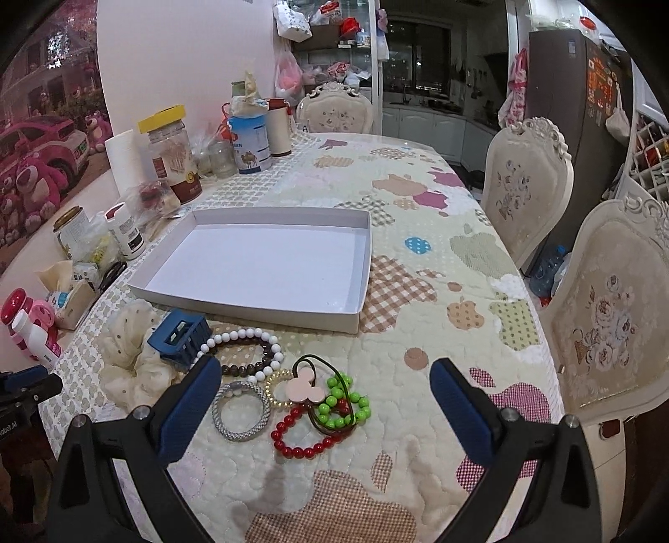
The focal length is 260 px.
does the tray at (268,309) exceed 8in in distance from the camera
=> Yes.
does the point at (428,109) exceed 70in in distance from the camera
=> Yes.
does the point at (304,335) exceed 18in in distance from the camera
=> No.
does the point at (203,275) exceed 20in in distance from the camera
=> No.
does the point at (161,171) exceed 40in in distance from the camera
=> No.
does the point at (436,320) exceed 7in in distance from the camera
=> Yes.
